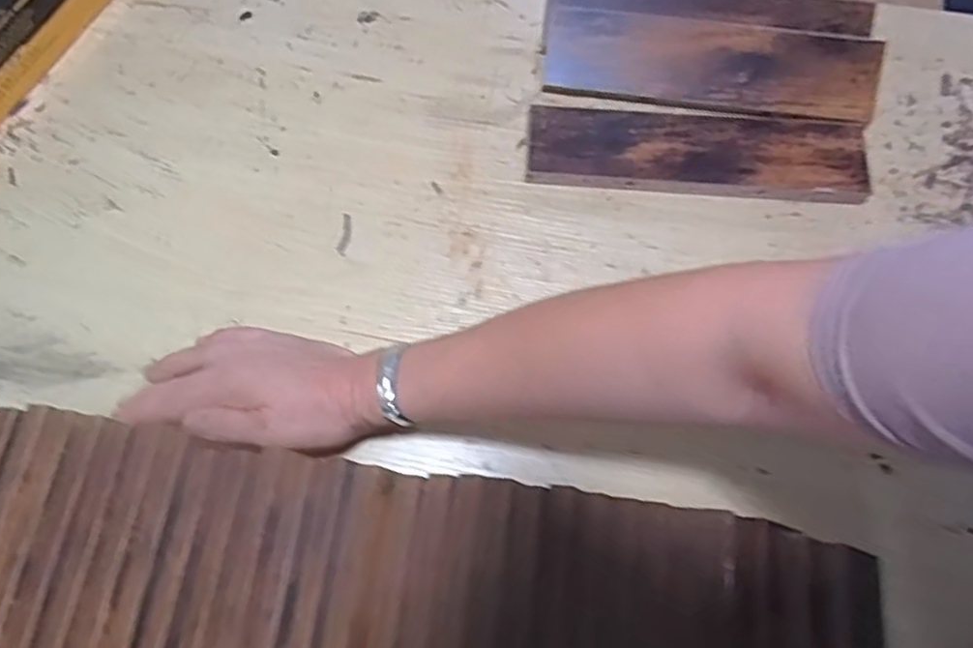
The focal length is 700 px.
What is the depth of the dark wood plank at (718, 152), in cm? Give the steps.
Opposite edges: (527, 143), (868, 165)
Physical span ≈ 25.6 cm
Apparent span = √((868 - 527)² + (165 - 143)²) = 342 px
Depth = focal length · physical span / apparent span = 700 · 25.6 / 342 = 52.4 cm
